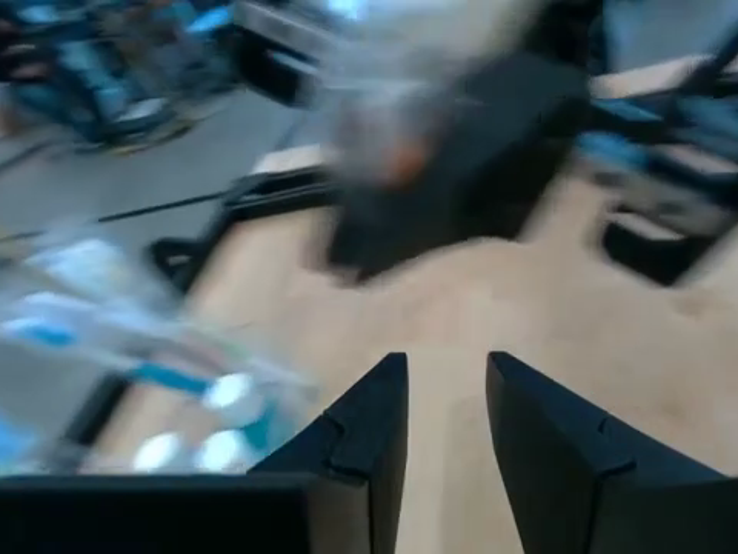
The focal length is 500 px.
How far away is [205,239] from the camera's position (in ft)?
1.940

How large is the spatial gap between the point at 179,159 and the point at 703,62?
357.3cm

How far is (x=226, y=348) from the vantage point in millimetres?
321

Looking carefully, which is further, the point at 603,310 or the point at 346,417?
the point at 603,310

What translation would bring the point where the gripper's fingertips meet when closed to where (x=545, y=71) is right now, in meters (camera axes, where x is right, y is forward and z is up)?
(0.030, 0.021, 0.075)

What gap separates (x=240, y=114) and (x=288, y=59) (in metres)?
3.978

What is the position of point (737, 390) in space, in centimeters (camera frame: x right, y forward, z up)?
(21.0, 26.9, -6.4)

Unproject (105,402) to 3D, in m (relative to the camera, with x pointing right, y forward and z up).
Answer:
(-0.227, 0.439, -0.108)

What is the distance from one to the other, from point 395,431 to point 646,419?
0.257 m

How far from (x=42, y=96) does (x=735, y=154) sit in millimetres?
4905

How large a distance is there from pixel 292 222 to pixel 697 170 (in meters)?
0.484

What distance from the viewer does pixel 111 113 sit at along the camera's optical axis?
419.6 cm

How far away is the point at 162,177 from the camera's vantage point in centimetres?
337.6

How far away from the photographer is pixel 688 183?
0.474 ft

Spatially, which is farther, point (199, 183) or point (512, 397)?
point (199, 183)

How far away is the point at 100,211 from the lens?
3.280m

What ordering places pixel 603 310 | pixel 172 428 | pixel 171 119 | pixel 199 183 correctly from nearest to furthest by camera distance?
pixel 603 310 < pixel 172 428 < pixel 199 183 < pixel 171 119

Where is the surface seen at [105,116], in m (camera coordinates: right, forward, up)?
(-2.144, 4.174, 1.309)

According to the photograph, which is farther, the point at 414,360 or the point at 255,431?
the point at 414,360

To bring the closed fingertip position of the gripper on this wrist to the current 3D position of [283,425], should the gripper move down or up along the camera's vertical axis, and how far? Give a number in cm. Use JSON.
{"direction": "down", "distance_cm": 6.4}

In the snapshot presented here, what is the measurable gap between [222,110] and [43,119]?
1.505 meters

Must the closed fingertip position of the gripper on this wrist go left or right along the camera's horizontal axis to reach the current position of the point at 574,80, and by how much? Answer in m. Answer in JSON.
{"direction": "right", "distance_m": 0.038}

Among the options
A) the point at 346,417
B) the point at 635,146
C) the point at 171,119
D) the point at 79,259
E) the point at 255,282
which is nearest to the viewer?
the point at 346,417

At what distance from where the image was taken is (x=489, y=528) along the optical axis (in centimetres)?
26.2

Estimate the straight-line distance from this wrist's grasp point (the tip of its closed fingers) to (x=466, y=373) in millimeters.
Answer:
246

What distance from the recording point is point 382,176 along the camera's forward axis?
122 millimetres

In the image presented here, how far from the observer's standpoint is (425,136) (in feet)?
0.419
